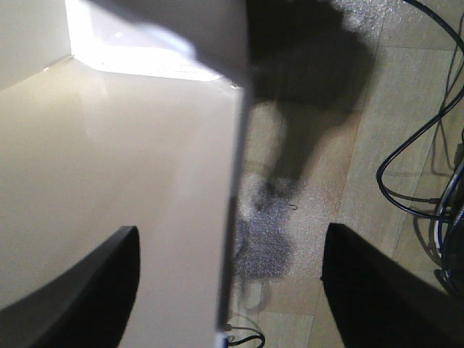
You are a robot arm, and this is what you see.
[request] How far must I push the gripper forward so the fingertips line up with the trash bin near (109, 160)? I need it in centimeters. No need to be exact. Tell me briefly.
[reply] Still 22 cm.
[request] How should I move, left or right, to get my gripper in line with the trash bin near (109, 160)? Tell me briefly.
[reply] Easy: left.
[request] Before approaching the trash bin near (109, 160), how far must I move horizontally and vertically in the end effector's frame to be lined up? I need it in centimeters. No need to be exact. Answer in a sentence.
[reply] Shift 11 cm left and 5 cm down.
